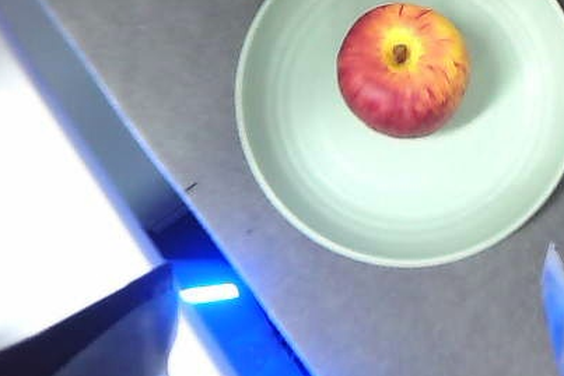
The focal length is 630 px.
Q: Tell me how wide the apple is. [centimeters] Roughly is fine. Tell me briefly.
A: Somewhere near 7cm.
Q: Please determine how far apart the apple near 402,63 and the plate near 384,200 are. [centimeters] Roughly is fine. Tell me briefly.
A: It's about 10cm.
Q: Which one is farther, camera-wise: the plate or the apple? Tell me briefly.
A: The plate, by depth.
